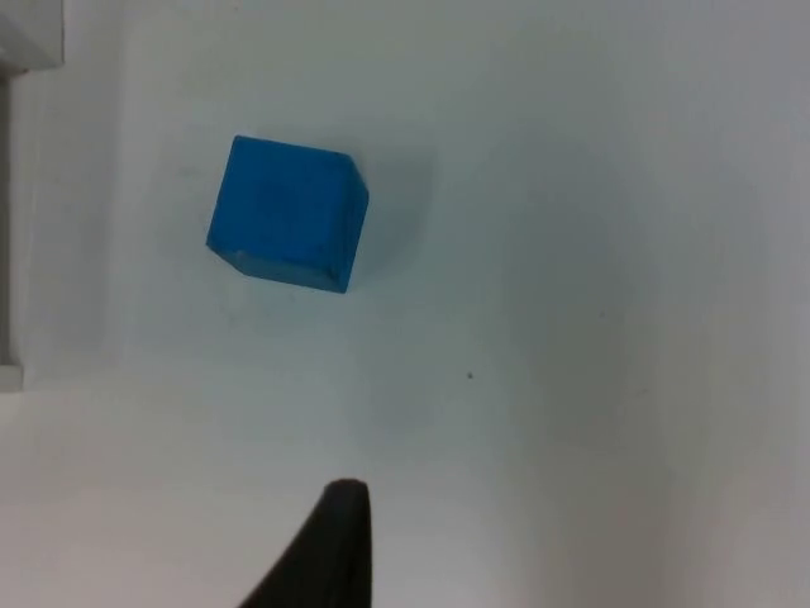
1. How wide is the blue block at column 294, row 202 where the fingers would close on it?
7 cm
